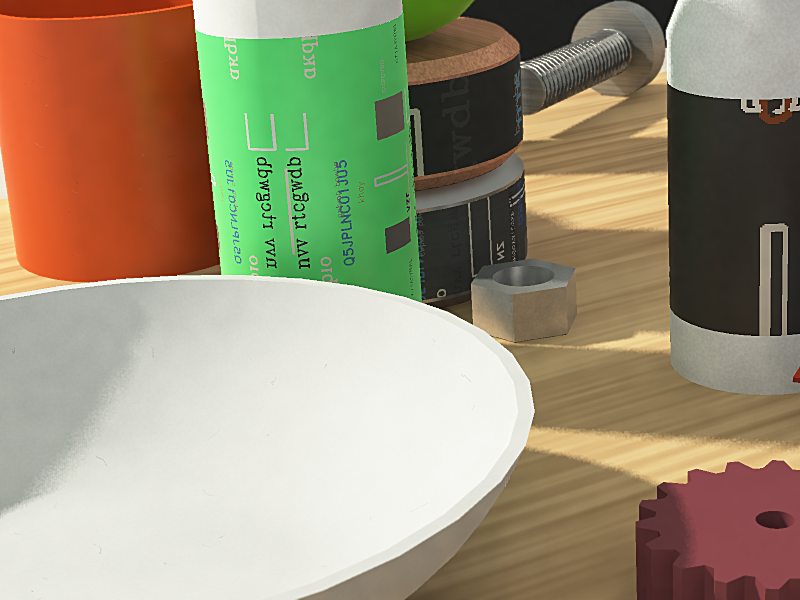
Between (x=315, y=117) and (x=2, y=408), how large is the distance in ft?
0.316

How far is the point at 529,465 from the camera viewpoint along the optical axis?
36.9 cm

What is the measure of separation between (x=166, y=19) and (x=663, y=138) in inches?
8.62

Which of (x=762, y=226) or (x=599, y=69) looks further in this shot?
(x=599, y=69)

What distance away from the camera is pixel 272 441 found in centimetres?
36.6

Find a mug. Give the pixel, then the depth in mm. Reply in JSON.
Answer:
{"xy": [105, 139], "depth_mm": 493}

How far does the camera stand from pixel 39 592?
0.321 m

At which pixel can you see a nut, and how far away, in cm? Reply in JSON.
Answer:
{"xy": [524, 300], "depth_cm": 43.6}

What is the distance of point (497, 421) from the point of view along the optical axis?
0.318 meters

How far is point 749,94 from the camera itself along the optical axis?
0.373m

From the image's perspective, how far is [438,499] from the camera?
32.0 cm

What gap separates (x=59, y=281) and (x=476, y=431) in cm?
22.5

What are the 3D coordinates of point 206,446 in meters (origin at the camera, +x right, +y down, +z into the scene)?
(-0.043, 0.032, 0.370)

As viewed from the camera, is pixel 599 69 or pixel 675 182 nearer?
pixel 675 182

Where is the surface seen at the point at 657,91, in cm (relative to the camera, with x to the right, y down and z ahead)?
(10.8, -8.7, 70.1)

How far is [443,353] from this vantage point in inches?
13.75

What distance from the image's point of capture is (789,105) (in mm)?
373

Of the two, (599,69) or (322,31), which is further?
(599,69)

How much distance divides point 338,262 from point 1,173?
0.291 meters
